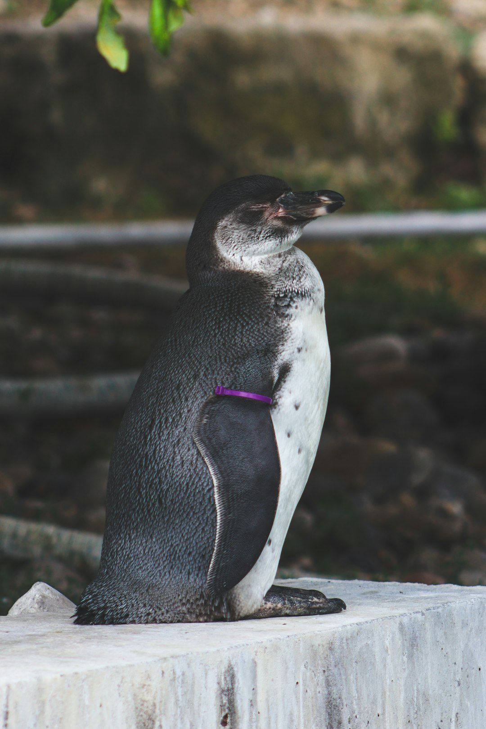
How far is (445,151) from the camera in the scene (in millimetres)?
23953

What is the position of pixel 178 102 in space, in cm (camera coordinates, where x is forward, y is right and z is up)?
(2119, -69, 280)

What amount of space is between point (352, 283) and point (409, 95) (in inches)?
224

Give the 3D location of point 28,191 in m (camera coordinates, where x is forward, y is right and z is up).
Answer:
(20.94, -2.27, 1.82)

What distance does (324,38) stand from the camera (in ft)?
72.5

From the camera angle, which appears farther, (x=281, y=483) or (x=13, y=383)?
(x=13, y=383)

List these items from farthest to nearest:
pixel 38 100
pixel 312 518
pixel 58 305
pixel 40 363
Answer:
1. pixel 38 100
2. pixel 58 305
3. pixel 40 363
4. pixel 312 518

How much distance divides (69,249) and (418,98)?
8862 mm

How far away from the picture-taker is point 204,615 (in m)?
4.55

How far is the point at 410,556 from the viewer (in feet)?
30.7

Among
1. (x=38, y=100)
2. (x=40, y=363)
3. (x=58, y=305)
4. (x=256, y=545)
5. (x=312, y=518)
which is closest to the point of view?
(x=256, y=545)

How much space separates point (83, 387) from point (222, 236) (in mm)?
7128

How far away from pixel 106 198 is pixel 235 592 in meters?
16.6

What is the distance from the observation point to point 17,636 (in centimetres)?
428

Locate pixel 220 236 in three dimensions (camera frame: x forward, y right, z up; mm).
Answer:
(4898, -56, 315)

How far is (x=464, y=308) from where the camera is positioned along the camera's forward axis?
16.5 m

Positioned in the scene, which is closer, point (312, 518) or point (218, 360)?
point (218, 360)

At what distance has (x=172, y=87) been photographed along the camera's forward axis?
21.1m

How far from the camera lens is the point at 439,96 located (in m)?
23.4

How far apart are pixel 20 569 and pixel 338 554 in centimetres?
178

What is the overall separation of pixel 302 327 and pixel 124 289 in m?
10.7

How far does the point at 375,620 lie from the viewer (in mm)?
4555

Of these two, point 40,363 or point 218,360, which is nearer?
point 218,360
